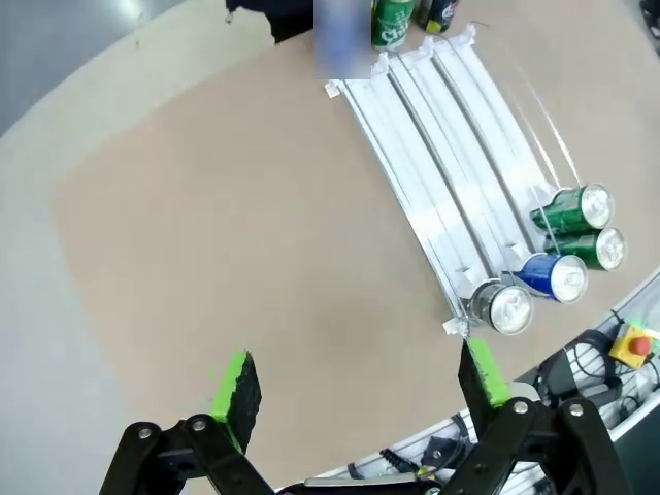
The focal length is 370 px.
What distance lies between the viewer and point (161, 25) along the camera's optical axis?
1.410 m

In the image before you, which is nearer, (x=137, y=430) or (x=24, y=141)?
(x=137, y=430)

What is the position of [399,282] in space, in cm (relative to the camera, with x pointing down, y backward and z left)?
(3.9, -48.5, -9.2)

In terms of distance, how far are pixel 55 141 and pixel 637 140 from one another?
2113 millimetres

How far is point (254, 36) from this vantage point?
1.401 m

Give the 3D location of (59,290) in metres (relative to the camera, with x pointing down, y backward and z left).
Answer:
(0.162, -1.297, 1.150)

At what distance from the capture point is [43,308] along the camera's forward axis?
1255 millimetres

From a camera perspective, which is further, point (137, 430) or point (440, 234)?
point (440, 234)

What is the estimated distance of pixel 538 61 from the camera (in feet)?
1.588

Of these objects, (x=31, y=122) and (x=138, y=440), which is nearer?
(x=138, y=440)

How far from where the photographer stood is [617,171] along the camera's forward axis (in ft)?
1.575

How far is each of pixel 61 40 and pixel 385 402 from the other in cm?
225.9

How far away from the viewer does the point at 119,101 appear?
4.624 feet

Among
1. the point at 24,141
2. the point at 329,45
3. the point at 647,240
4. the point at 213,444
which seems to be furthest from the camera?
the point at 24,141

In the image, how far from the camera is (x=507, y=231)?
0.475 metres

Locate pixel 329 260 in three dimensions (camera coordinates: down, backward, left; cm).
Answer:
(1.1, -48.7, 0.0)

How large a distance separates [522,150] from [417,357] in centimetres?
33.2

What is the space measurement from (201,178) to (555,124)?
536 millimetres

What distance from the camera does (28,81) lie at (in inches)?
55.92

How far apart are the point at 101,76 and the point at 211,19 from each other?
59.7cm

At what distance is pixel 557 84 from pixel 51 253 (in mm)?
1854

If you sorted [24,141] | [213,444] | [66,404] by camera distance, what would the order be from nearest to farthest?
[213,444] < [66,404] < [24,141]

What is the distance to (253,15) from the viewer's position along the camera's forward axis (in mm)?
1402
